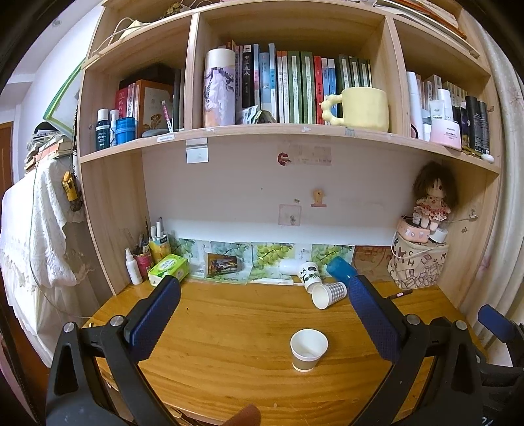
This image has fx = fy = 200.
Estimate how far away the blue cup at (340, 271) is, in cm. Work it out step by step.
Physical size: about 6.9 cm
Opposite edges: (334, 279), (348, 262)
Apparent size = sqrt((348 - 334)^2 + (279 - 262)^2) = 22 px
Distance = focal length * physical size / apparent size = 200 * 6.9 / 22 = 62.7 cm
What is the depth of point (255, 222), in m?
0.671
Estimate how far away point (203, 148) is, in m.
0.612
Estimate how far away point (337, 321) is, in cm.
45.5
